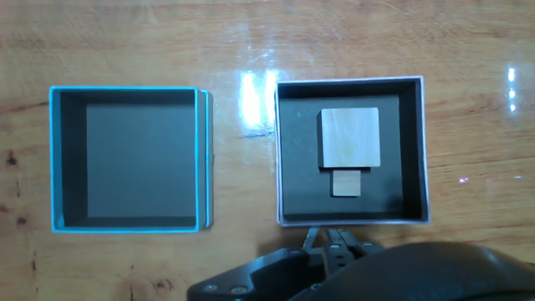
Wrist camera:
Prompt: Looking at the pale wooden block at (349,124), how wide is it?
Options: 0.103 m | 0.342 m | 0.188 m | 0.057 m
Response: 0.057 m

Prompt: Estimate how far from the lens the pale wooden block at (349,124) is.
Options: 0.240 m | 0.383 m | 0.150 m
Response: 0.383 m

